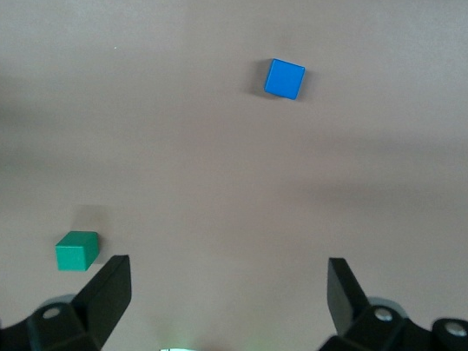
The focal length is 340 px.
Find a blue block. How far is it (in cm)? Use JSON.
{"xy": [284, 79], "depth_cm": 49.5}
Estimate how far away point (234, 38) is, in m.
0.53
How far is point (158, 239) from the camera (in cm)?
61.2
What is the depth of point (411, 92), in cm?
55.2
